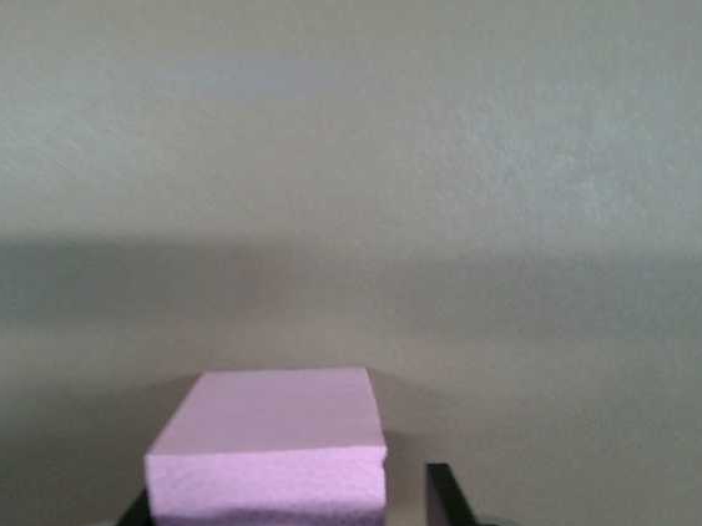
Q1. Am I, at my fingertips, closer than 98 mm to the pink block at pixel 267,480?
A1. Yes.

